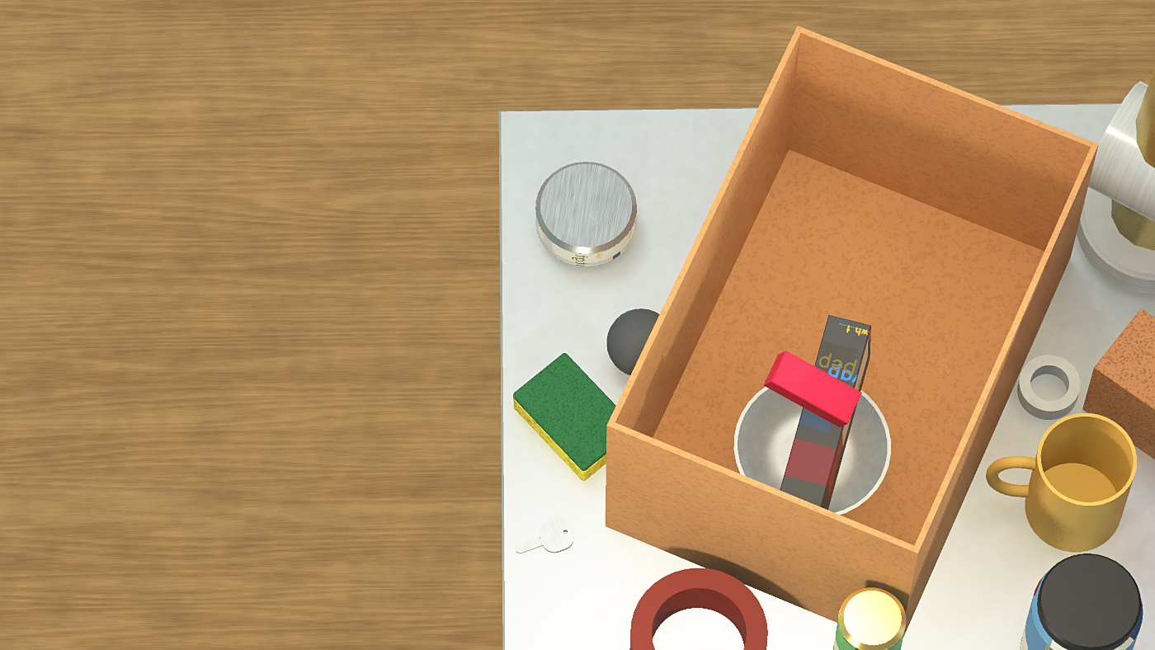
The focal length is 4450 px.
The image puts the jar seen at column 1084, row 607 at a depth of 3.48m.
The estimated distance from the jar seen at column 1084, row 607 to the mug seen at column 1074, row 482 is 0.20m.
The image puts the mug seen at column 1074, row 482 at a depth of 3.66m.
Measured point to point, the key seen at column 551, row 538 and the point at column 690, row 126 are 0.39m apart.
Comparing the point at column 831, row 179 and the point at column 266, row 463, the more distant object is the point at column 266, row 463.
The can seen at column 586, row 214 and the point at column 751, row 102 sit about 0.89m from each other.
